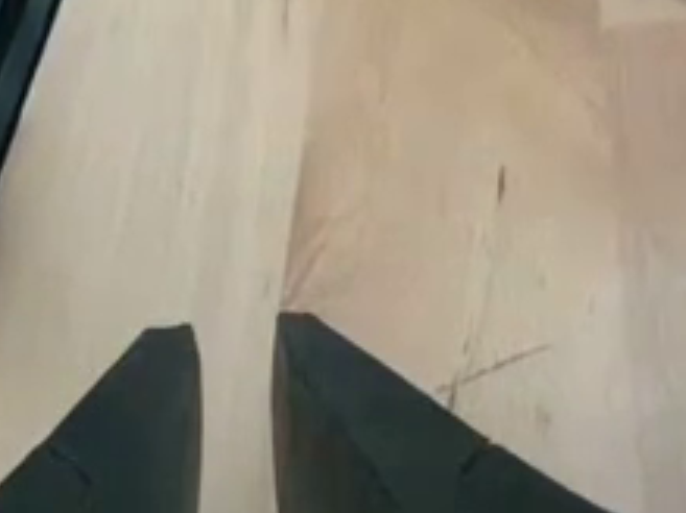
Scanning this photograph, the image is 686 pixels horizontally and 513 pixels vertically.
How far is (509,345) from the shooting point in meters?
0.14

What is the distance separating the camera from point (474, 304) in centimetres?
14.8

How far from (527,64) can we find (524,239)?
3.4 centimetres

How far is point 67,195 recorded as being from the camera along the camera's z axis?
0.17 m

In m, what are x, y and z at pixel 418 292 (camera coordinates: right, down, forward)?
(0.010, 0.005, 0.151)

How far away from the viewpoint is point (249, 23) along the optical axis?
0.19m

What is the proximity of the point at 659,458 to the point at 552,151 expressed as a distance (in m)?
0.05

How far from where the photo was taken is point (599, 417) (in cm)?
13.6

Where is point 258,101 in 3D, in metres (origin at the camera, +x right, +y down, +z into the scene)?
(-0.015, -0.027, 0.178)

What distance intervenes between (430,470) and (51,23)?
160 millimetres

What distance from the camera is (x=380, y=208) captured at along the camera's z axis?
160 mm

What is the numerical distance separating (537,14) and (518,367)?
2.62 inches

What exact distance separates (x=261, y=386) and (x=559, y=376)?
0.04 m

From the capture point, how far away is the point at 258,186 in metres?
0.17

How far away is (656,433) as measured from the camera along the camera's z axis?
0.13m

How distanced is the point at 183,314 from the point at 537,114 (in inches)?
2.48

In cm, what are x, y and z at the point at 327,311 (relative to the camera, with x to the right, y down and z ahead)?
(-0.3, 0.8, 15.1)

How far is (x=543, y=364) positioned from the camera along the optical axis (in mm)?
141
